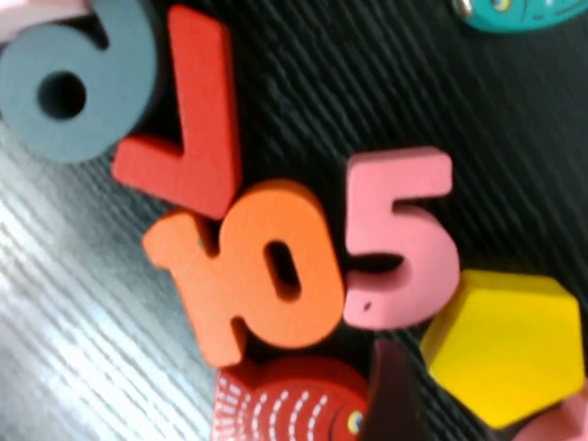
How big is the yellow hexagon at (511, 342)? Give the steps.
Physical span ≈ 3.3 cm
Edges: (462, 402), (559, 284)
Span in pixels = sqrt((559 - 462)^2 + (402 - 284)^2) = 153 px
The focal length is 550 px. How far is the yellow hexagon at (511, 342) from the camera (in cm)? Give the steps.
Depth = focal length * physical span / span in pixels = 550 * 3.3 / 153 = 11.9 cm
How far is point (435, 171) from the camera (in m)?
0.111
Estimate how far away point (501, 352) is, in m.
0.120
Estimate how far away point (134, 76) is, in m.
0.110
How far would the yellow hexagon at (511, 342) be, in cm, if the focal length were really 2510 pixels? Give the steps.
Depth = focal length * physical span / span in pixels = 2510 * 3.3 / 153 = 54.1 cm
